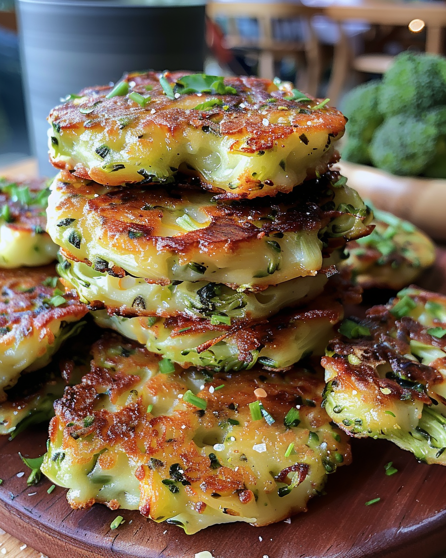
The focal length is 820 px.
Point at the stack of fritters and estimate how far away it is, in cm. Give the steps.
Pixel: (198, 282)
Endpoints: (191, 530), (204, 75)
Size in pixels = sqrt((204 - 191)**2 + (530 - 75)**2) = 455 px
True size ~ 11.5 cm
Distance from the camera = focal length * true size / size in pixels = 820 * 11.5 / 455 = 20.7 cm
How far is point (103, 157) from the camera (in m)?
0.203
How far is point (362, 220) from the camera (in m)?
0.217
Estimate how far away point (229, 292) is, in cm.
20.6
